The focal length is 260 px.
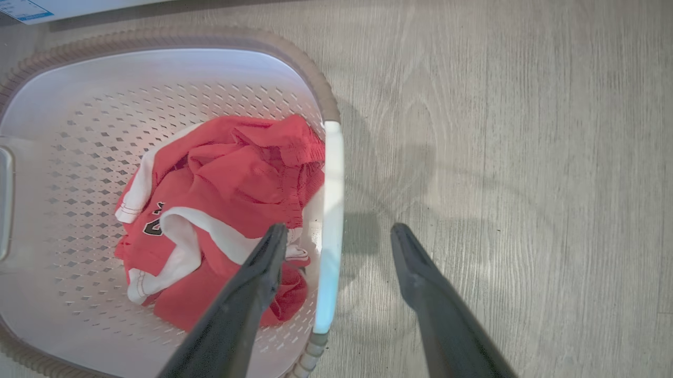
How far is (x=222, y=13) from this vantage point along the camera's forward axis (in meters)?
0.327

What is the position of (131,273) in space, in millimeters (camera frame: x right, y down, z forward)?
(-203, 86, 254)

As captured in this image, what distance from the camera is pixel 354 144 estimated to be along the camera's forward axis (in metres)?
0.297

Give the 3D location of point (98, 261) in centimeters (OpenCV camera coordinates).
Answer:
(-25.6, 8.1, 27.2)

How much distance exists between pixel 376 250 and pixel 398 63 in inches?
8.45

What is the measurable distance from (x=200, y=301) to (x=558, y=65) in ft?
1.430

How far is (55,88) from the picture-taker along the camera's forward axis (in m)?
0.204

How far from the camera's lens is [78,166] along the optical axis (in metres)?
0.254

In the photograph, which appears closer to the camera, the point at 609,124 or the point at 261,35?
the point at 261,35

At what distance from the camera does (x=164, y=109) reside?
0.251 m

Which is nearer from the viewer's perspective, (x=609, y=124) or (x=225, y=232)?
(x=225, y=232)

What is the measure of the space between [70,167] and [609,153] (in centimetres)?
54.8

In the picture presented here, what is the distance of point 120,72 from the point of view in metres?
0.201

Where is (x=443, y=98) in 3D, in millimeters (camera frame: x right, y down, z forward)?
(121, -99, 285)

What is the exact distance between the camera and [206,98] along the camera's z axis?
0.757 feet

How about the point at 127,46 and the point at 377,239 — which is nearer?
the point at 127,46

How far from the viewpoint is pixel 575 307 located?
250 mm

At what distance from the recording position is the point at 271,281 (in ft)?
0.283

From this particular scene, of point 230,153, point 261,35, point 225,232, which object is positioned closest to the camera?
point 261,35

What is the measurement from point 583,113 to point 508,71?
0.089 meters

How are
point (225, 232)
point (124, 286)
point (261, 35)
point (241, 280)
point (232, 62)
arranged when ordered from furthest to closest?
point (124, 286)
point (225, 232)
point (232, 62)
point (261, 35)
point (241, 280)

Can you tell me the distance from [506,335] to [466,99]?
25.2 centimetres

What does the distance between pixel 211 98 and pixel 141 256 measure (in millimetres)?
168
